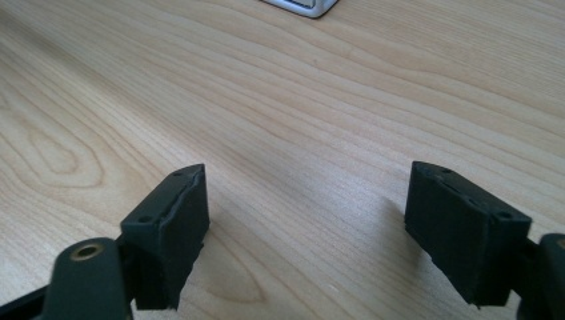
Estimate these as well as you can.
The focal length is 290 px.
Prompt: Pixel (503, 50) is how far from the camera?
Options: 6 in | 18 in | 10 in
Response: 6 in

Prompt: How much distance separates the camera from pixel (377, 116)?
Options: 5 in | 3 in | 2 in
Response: 5 in

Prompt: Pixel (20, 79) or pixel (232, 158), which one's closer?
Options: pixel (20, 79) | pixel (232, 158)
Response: pixel (232, 158)

